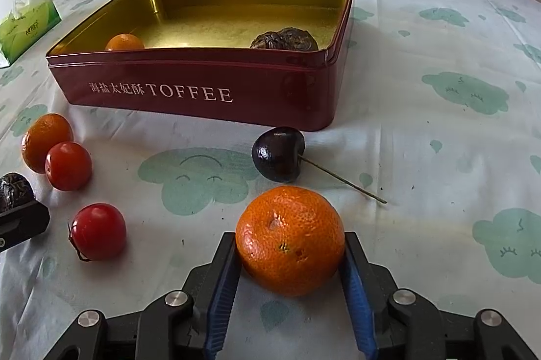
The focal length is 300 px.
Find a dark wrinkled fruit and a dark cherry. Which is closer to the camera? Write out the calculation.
Dark wrinkled fruit: pixel (290, 38), depth: about 19.4 cm
Dark cherry: pixel (279, 153), depth: about 14.1 cm
Compare the depths: 14.1 < 19.4
Closer to the camera: dark cherry
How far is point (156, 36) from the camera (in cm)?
27.1
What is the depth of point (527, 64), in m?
0.222
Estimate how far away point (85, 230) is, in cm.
11.3
